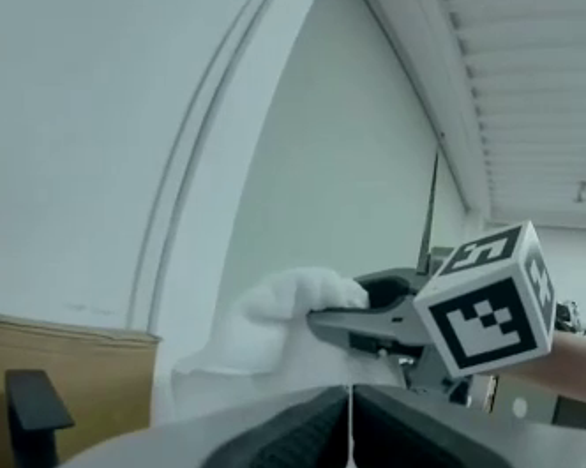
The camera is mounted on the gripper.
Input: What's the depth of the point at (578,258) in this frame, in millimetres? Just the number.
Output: 2583
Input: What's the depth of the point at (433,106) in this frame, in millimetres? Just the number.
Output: 1778
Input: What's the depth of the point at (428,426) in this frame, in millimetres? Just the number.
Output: 61
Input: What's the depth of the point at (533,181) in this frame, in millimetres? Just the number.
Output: 2491
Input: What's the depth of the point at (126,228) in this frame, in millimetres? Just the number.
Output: 345
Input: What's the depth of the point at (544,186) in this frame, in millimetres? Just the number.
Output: 2472
